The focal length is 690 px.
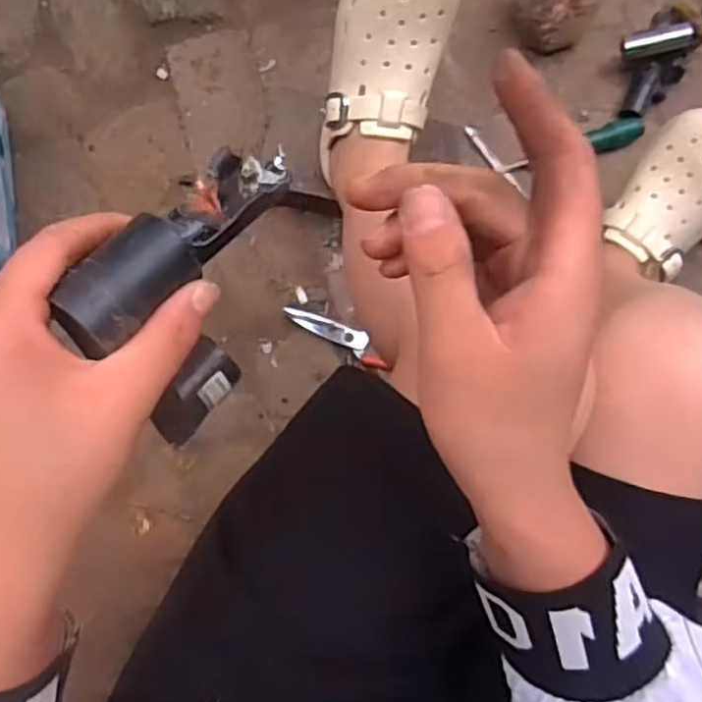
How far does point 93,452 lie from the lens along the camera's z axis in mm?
242

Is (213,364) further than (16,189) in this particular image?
No

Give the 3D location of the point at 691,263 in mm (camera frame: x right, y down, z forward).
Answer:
(421, -107, 893)

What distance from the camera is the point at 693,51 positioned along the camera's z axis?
0.877m

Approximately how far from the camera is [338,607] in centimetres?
49.4

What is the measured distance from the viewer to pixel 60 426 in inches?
9.30

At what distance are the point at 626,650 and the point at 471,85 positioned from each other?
746mm

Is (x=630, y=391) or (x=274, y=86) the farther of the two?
(x=274, y=86)

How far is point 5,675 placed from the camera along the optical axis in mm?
251

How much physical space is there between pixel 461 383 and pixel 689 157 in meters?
0.609

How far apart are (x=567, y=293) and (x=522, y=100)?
0.069m

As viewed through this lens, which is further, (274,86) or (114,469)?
(274,86)

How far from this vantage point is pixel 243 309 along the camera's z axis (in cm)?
83.8

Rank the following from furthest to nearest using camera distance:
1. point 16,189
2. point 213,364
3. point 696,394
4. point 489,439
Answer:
point 16,189, point 696,394, point 213,364, point 489,439

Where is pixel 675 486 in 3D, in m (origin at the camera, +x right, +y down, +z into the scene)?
(0.177, 0.075, 0.387)

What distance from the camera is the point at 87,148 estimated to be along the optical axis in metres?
0.840

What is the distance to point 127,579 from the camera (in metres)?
0.775

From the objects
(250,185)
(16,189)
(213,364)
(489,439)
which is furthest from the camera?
(16,189)

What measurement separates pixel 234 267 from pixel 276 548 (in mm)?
413

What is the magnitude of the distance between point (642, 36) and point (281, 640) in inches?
30.78

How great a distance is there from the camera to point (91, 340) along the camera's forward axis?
250 mm

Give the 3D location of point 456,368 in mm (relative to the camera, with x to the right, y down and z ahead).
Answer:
(34, 6, 232)

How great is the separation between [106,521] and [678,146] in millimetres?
734
